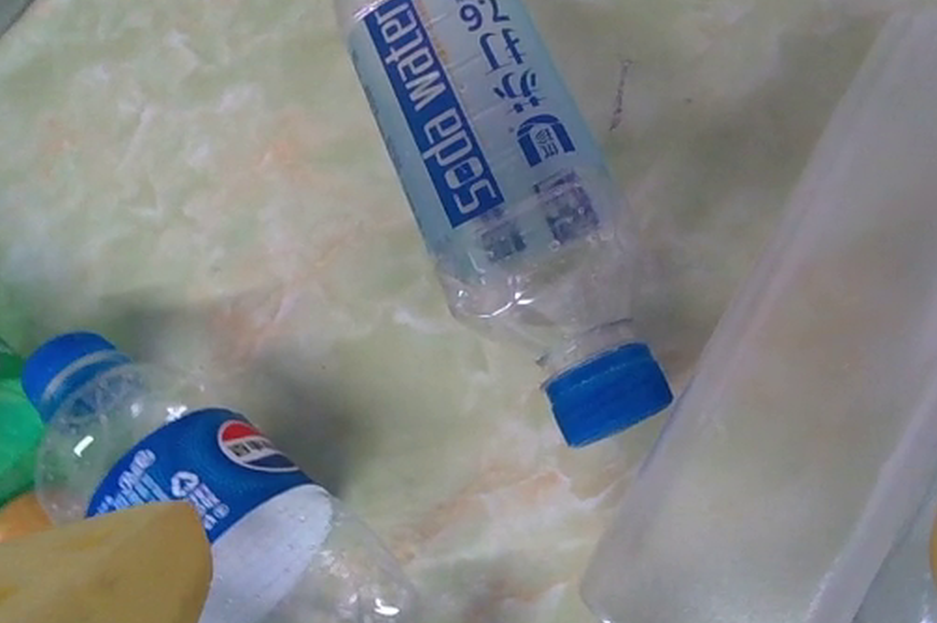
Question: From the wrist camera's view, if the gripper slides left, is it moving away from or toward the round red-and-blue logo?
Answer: toward

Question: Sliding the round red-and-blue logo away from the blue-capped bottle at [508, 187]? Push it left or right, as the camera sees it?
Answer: left

